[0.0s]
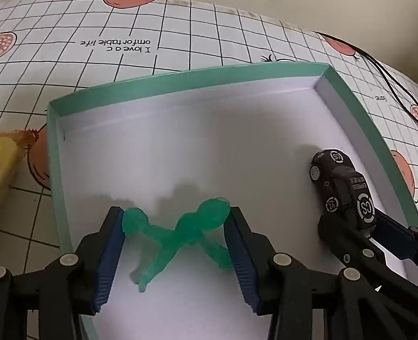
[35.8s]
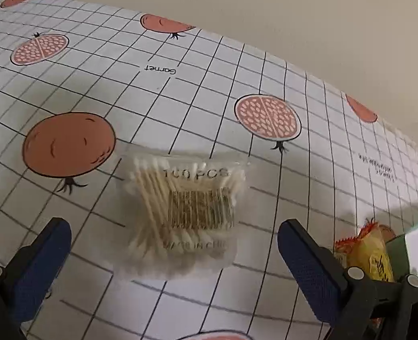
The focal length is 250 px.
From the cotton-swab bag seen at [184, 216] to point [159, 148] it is three inches.
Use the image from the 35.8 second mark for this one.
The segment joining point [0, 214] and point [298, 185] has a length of nine inches.
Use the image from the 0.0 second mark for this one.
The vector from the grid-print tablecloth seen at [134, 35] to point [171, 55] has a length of two inches.
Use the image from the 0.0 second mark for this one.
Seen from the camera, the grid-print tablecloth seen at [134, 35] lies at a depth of eight inches.
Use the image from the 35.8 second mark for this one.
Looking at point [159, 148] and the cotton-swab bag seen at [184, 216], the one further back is point [159, 148].
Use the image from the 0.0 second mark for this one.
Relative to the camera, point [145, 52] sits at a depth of eight inches.
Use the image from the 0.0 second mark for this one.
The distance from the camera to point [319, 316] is five inches.
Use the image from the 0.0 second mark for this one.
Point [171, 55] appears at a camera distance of eight inches.
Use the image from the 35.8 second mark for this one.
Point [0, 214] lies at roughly five inches from the camera.
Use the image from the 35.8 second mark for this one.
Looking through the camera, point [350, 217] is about eight inches away.
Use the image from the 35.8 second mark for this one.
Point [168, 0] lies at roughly eleven inches from the camera.
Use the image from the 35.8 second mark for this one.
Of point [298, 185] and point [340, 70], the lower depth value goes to point [298, 185].
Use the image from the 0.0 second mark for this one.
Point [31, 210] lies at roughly five inches from the camera.
